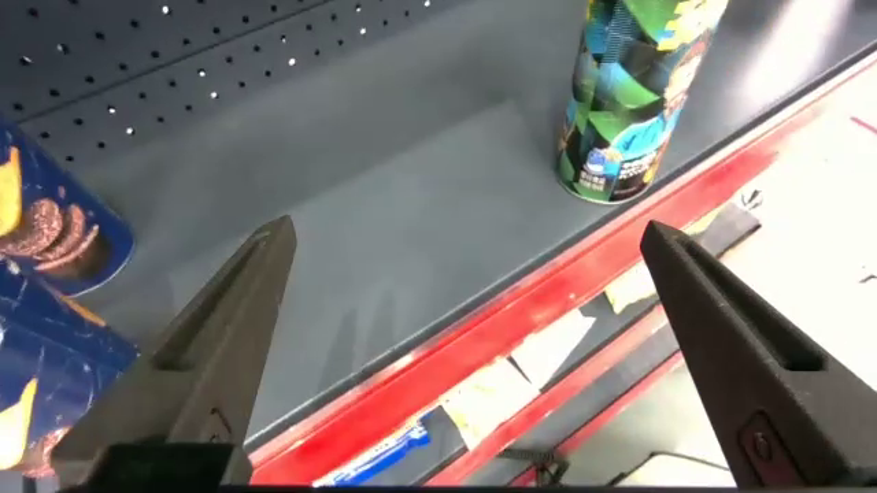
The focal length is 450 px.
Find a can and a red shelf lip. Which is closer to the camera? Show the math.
Can: at (647, 36), depth ≈ 21.0 cm
Red shelf lip: at (318, 445), depth ≈ 24.0 cm
Depths: 21.0 < 24.0
Closer: can
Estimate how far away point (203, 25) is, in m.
0.347
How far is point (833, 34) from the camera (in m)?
0.379
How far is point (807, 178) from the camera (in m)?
0.711
